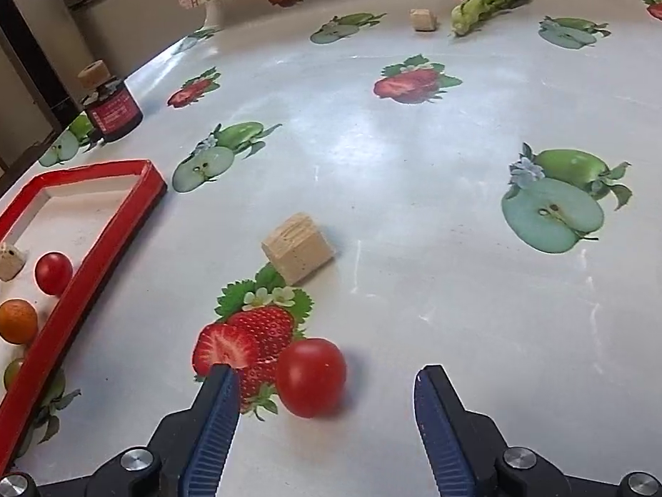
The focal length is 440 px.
[request] What distance is the red tomato at (311, 367) from the camera at? Reply in plain English.
[reply] Approximately 6.9 inches.
[request] The red tomato at (311, 367) less wide than 2 inches? True or false?
[reply] true
[request] open gripper how much for the tan wafer block at (295, 248)? Reply in plain English.
[reply] About 1.2 inches across.
[request] Which one's nearer, the tray or the tan wafer block at (295, 248)? Reply in plain English.
[reply] The tan wafer block is nearer the lens.
